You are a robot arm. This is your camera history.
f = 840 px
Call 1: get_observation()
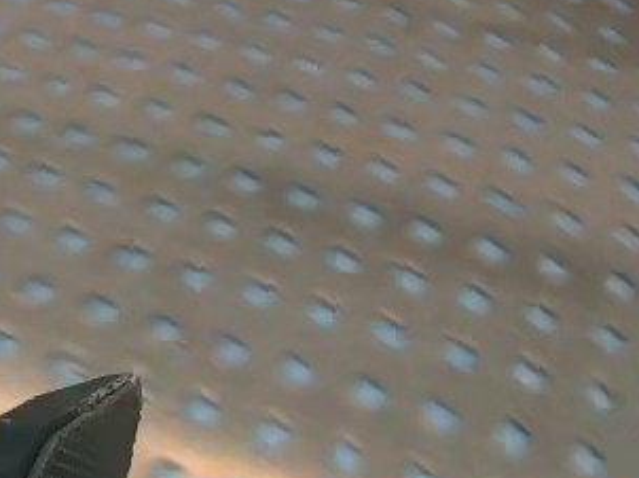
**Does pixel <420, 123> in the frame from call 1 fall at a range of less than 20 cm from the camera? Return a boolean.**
False

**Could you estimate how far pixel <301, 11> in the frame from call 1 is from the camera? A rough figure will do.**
27 cm

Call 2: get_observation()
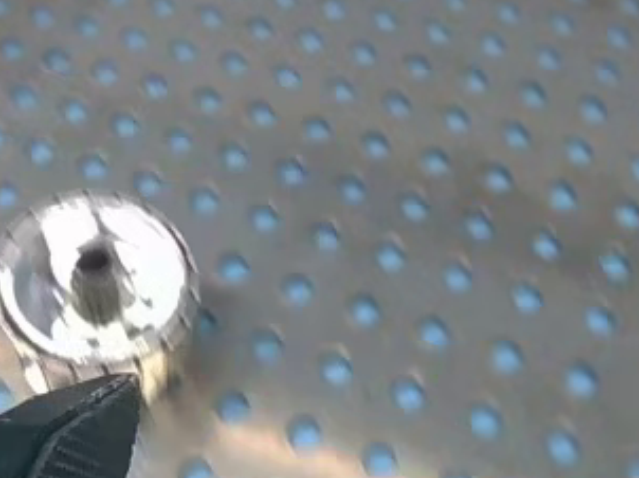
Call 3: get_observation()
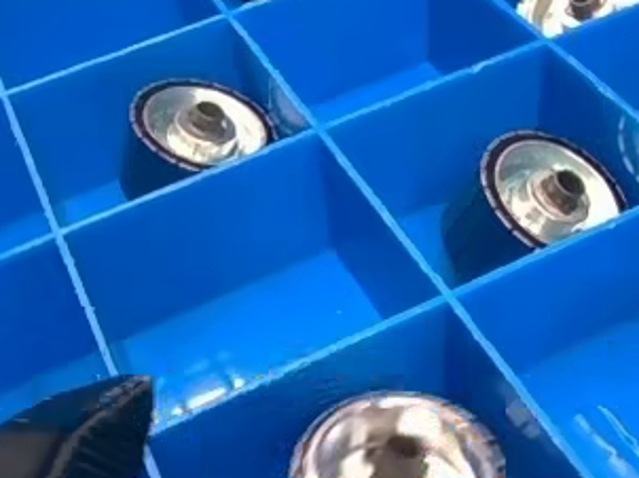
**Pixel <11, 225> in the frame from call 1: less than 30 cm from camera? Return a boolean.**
True

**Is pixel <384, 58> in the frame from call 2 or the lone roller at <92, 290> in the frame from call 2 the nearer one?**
The lone roller at <92, 290> in the frame from call 2

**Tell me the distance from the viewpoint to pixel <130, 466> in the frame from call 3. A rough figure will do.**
9 cm

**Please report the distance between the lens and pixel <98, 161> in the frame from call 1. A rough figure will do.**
23 cm

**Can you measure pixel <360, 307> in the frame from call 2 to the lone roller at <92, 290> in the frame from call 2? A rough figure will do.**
6 cm

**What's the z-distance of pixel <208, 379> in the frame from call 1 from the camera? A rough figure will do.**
18 cm

